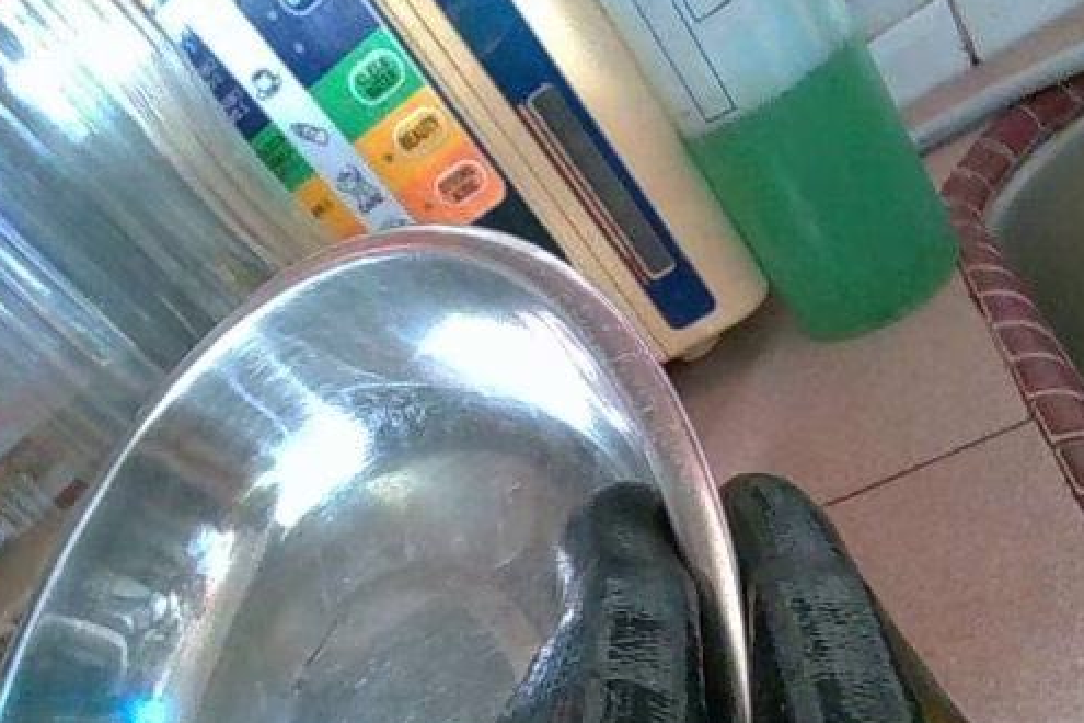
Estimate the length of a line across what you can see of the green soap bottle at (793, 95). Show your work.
Real size ≈ 5.9 cm
Opposite edges: (693, 156), (867, 52)
Size in pixels = √((867 − 693)² + (156 − 52)²) = 203 px
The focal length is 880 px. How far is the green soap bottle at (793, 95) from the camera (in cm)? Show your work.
Distance = focal length × real size ÷ size in pixels = 880 × 5.9 ÷ 203 = 25.6 cm
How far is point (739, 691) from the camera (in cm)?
7.3
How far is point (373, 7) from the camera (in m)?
0.249
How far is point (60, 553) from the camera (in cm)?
17.4
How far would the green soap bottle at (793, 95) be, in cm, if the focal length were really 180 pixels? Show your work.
Distance = focal length × real size ÷ size in pixels = 180 × 5.9 ÷ 203 = 5.2 cm
